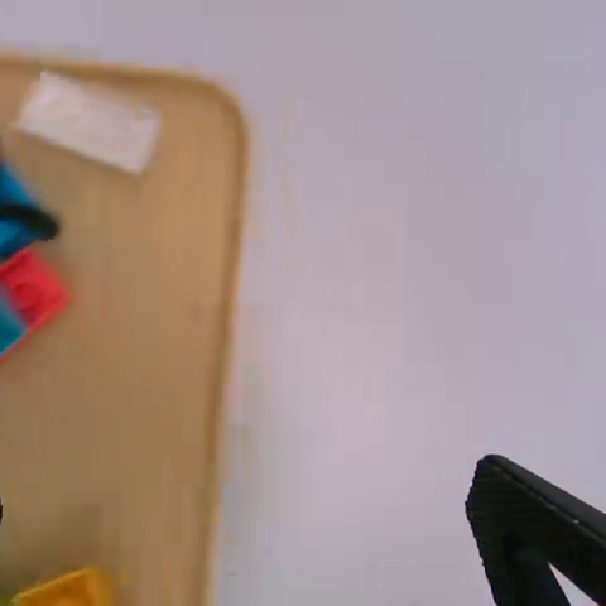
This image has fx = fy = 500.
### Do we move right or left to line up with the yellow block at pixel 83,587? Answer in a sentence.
The yellow block at pixel 83,587 lies to the gripper's left.

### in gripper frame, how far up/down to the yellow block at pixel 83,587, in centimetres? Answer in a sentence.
The gripper's vertical error to the yellow block at pixel 83,587, expressed in its own frame, is 11.9 centimetres down.

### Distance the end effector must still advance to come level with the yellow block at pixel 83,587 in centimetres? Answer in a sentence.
Ignoring sideways offset, the yellow block at pixel 83,587 is ahead of the fingertips along the gripper's axis by 6.0 centimetres.

